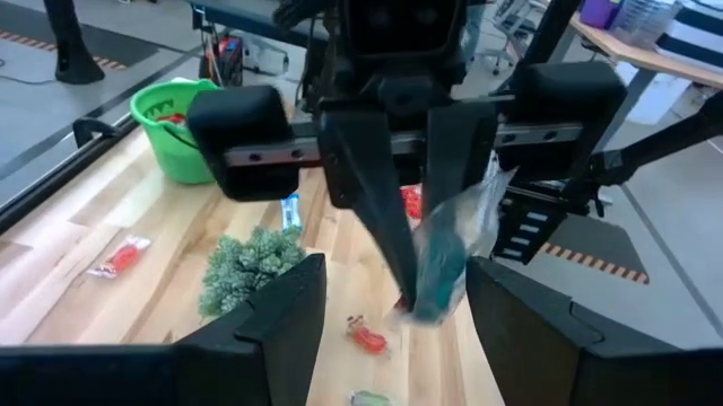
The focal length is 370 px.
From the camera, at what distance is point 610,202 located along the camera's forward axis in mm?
2767

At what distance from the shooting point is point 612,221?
256.7 cm

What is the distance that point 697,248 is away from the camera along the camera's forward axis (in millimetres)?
2535

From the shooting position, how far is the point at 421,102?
161 millimetres

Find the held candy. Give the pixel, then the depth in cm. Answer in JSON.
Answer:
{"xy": [446, 254], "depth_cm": 12.1}

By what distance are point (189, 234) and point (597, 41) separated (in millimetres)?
2289

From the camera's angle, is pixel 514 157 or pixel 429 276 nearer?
pixel 429 276

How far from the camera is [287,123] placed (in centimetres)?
17.3

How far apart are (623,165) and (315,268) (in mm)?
886

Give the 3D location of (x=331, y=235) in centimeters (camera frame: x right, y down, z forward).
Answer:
(-5.7, 4.9, 63.5)

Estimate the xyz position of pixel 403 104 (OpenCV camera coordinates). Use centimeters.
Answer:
(1.7, -4.5, 16.0)

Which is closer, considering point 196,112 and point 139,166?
point 196,112

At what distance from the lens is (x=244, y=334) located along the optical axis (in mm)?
61

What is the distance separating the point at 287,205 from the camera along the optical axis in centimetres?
64.4

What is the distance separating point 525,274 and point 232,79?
7.273ft

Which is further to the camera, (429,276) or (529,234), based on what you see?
(529,234)

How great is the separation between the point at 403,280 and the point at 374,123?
0.062 metres

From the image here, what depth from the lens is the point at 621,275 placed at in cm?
213.8
